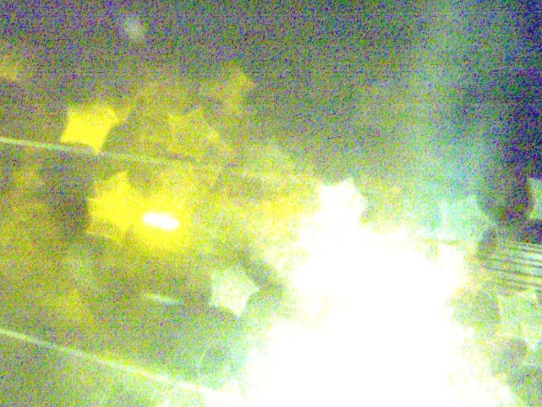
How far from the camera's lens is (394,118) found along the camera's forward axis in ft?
21.7

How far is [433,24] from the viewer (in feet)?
21.4

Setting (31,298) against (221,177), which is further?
(31,298)

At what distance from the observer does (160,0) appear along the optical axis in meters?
7.56

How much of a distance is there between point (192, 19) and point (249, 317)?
2635 mm

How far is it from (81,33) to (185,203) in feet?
6.67

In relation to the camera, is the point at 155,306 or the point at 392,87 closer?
the point at 392,87

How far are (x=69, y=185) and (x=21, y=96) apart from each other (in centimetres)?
113

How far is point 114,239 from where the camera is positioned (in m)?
7.72

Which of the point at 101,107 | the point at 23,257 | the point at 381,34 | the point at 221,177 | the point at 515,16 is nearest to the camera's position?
the point at 515,16

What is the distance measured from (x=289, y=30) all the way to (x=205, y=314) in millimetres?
2442

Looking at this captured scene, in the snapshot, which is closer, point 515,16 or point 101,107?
point 515,16

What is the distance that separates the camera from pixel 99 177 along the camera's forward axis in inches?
307

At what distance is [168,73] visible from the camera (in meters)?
7.51

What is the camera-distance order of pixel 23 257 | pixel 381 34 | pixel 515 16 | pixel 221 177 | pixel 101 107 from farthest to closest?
pixel 23 257 → pixel 101 107 → pixel 221 177 → pixel 381 34 → pixel 515 16

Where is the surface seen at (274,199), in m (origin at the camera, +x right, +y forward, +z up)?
(0.02, 6.99, 0.03)

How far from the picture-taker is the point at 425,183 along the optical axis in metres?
6.48

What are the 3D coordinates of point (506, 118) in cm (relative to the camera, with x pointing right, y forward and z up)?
(172, 631, 60)

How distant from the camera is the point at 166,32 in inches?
298

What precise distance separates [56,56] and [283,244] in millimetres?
2993

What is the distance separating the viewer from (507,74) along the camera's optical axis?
629 centimetres

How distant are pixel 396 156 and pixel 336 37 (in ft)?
3.50

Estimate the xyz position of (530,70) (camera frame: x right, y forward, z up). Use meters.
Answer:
(1.87, 6.25, 0.93)
